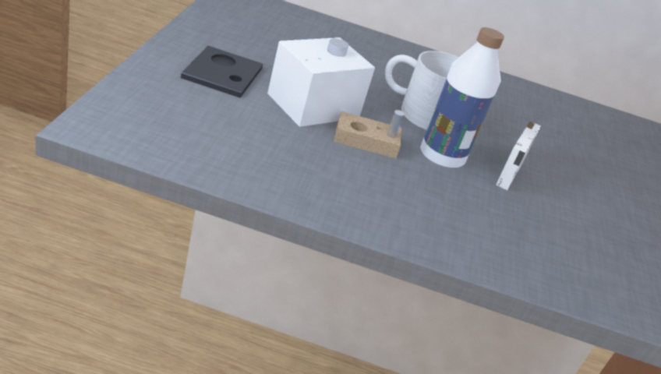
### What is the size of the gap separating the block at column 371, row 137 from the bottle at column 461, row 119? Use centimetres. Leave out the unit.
3

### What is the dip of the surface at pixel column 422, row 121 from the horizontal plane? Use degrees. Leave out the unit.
90

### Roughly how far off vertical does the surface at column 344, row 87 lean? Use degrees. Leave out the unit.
0

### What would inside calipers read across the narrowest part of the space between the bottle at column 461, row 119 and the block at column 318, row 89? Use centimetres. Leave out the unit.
9

